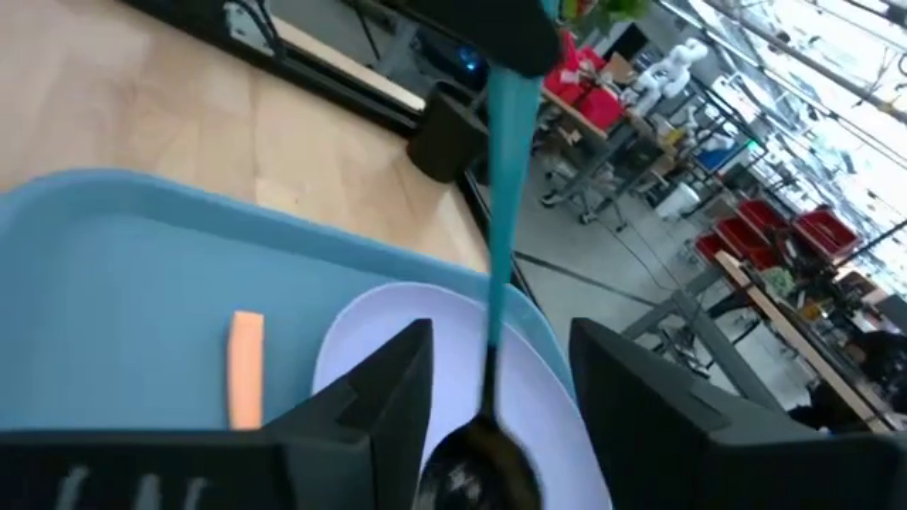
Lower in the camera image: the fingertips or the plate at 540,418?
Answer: The plate at 540,418 is lower in the camera image.
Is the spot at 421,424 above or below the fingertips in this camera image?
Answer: In the camera image, the spot at 421,424 is below the fingertips.
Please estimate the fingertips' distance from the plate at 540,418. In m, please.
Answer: Around 0.297 m, I'd say.
